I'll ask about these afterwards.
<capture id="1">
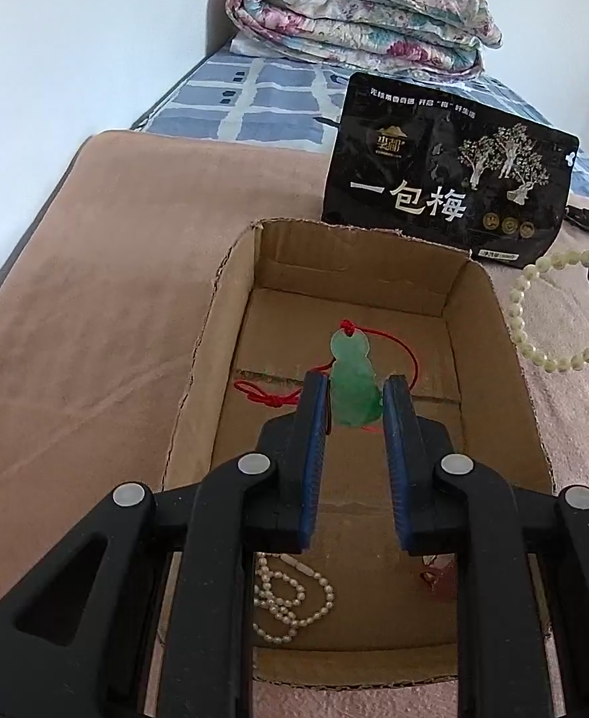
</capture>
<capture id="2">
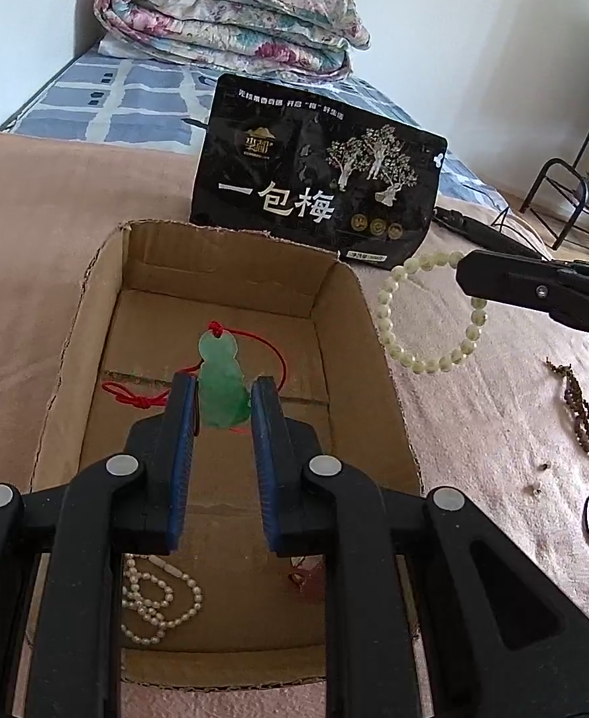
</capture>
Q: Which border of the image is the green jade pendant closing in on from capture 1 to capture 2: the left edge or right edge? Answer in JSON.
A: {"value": "left edge"}
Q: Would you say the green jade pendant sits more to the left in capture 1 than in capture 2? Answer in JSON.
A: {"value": "no"}
